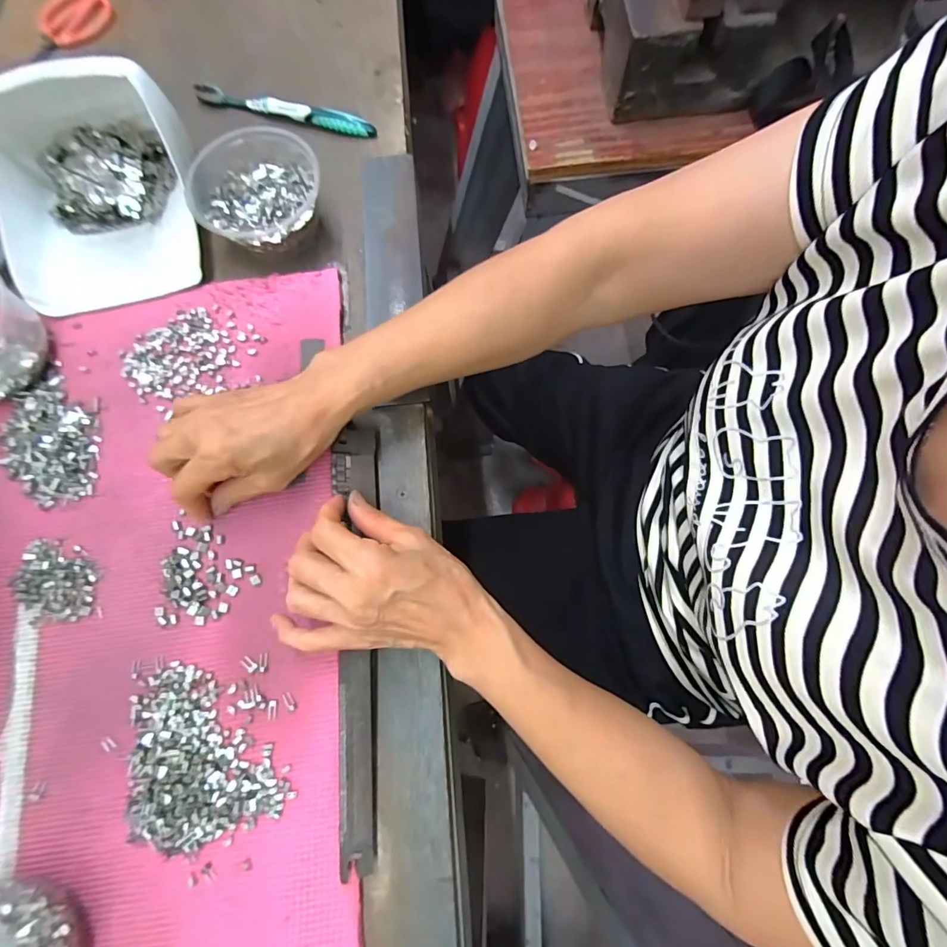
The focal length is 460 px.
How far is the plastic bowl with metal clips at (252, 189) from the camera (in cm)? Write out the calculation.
Edges: (186, 185), (320, 185)
Actual size parallel to the image plane ≈ 11.6 cm
Apparent size = 320 - 186 = 134 px
Distance from the camera = focal length · actual size / apparent size = 460 · 11.6 / 134 = 39.8 cm
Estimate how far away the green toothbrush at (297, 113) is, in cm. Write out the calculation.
Edges: (193, 90), (377, 131)
Actual size parallel to the image plane ≈ 18.2 cm
Apparent size = √((377 - 193)² + (131 - 90)²) = 189 px
Distance from the camera = focal length · actual size / apparent size = 460 · 18.2 / 189 = 44.3 cm
